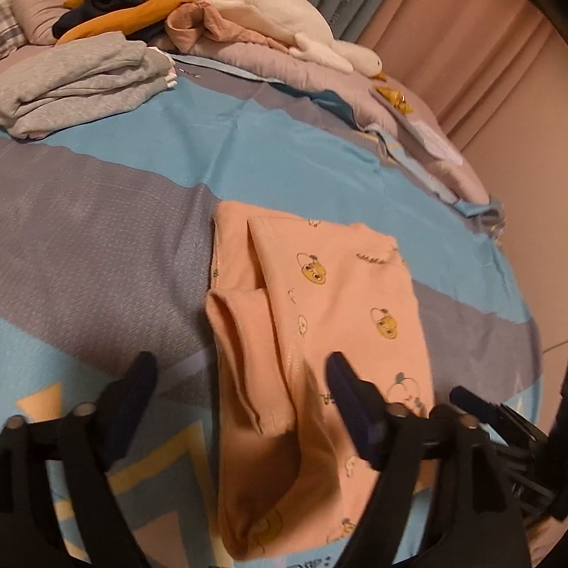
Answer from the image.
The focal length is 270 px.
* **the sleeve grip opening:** 2.6cm
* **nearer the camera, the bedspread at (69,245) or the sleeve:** The sleeve
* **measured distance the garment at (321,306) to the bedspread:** 17.4cm
